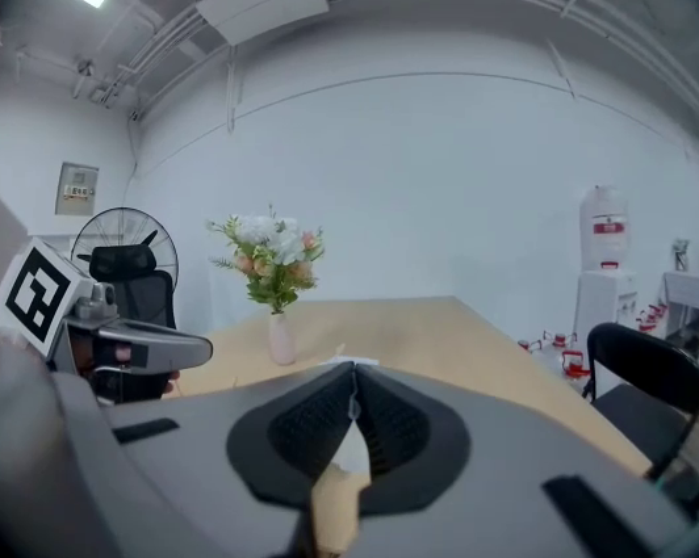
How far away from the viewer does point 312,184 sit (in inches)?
41.45

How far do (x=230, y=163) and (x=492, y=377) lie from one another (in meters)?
1.728

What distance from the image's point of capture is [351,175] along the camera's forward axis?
39.22 inches

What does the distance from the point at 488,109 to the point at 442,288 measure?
108.7 cm

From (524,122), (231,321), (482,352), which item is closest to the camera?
(482,352)

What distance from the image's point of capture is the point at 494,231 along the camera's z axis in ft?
2.842

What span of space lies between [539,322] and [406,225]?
0.970m

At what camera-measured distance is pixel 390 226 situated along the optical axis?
3.241ft

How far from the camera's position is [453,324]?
1.932 feet

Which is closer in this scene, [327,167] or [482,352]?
[482,352]

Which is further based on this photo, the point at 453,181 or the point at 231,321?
the point at 231,321

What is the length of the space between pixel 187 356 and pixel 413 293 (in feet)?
3.237

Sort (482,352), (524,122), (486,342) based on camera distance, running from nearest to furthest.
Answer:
(482,352), (486,342), (524,122)

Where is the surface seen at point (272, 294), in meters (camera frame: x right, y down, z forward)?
(-0.156, 0.033, 0.393)

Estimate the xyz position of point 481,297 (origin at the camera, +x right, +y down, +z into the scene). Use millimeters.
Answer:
(698, 104, 928)

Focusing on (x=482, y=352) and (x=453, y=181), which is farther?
(x=453, y=181)

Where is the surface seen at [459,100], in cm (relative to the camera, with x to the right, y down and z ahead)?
(61.7, -102.5, 79.4)

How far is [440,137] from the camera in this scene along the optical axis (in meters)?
0.858

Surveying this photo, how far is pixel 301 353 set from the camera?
1.633 ft

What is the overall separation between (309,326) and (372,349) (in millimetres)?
291

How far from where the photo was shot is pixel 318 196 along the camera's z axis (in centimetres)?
105.3

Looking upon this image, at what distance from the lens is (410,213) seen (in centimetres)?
95.5

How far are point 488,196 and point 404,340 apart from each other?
0.890 meters
